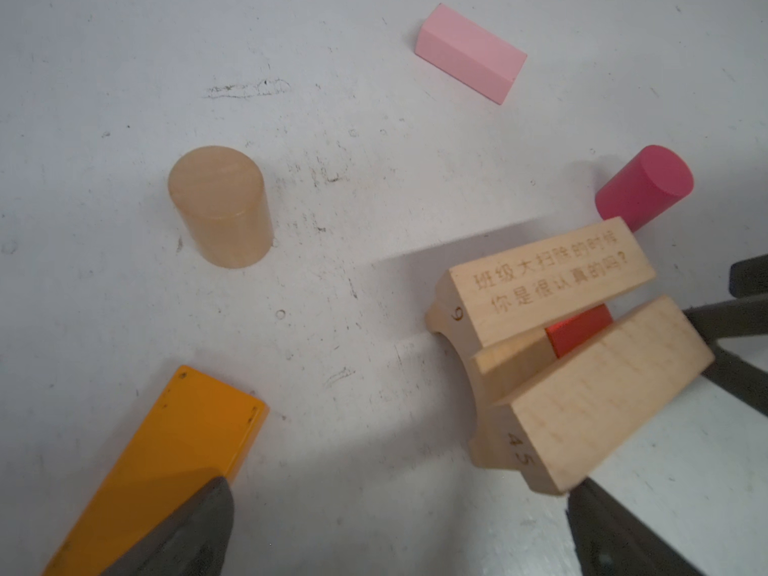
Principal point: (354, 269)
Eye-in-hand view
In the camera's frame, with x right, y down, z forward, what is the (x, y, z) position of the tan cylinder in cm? (-5.8, -3.6, 11.1)
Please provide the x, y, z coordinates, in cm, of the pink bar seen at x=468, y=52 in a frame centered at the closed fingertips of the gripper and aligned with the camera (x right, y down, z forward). (4.5, -18.7, 10.3)
